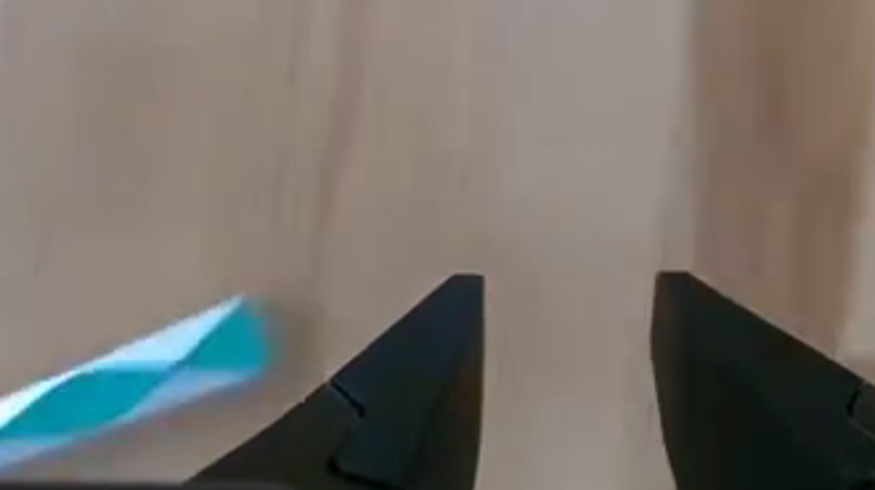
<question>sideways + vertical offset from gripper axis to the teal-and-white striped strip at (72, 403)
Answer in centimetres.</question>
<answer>Left 8.8 cm, then down 3.8 cm.</answer>
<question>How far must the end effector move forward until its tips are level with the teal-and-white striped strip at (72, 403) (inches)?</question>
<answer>Roughly 1.3 in.</answer>
